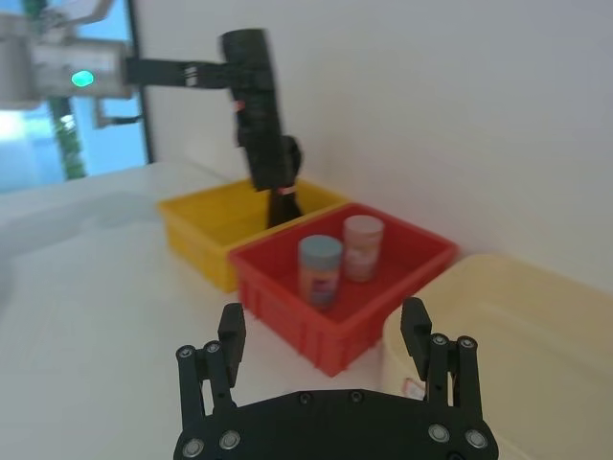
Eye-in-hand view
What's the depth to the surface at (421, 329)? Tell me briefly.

15.7 cm.

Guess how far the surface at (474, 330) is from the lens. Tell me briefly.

The surface at (474, 330) sits about 44.6 cm away.

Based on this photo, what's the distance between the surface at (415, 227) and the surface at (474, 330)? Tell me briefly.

Straight line: 15.4 cm.

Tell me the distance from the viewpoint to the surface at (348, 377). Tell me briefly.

Close to 37.5 cm.

